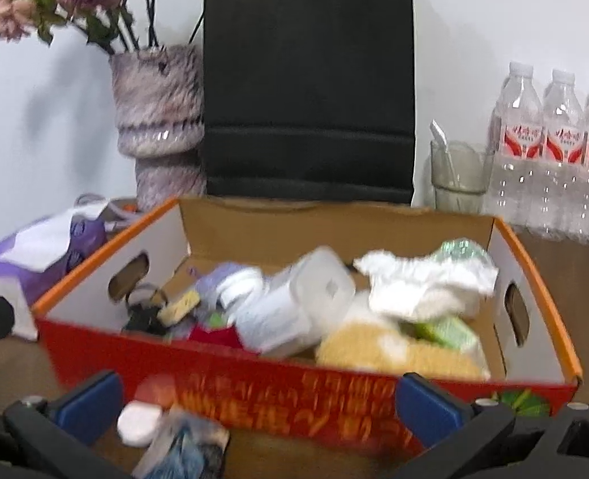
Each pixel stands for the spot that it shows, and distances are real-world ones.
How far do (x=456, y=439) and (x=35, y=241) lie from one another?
14.93 inches

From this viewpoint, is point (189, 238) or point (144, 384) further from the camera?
point (189, 238)

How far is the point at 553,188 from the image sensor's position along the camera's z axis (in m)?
0.483

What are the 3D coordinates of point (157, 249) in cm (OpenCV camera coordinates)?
(-13.3, 0.9, 39.5)

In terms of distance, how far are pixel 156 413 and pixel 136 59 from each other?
1.428 feet

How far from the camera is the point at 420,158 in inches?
22.33

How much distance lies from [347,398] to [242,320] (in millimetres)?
90

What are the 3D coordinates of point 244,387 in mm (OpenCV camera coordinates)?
(-26, 78, 211)

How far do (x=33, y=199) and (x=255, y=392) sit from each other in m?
0.823

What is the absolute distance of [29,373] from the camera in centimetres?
27.9

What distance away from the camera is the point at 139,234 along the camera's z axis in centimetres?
36.4

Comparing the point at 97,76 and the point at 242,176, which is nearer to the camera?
the point at 242,176

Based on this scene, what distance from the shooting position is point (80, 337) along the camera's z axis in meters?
0.226

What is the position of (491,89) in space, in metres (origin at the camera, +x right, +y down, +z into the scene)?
(0.269, -0.208, 0.503)

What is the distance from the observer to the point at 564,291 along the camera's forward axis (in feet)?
1.264

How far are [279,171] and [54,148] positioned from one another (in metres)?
0.517

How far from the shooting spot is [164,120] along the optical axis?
0.517m

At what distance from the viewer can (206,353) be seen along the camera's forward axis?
0.674 ft

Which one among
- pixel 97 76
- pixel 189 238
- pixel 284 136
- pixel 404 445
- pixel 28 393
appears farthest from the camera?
pixel 97 76

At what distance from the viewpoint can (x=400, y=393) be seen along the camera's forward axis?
13.0 centimetres

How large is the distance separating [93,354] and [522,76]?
548 millimetres

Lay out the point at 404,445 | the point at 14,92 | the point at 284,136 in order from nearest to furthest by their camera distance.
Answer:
the point at 404,445, the point at 284,136, the point at 14,92

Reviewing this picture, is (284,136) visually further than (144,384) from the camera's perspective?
Yes
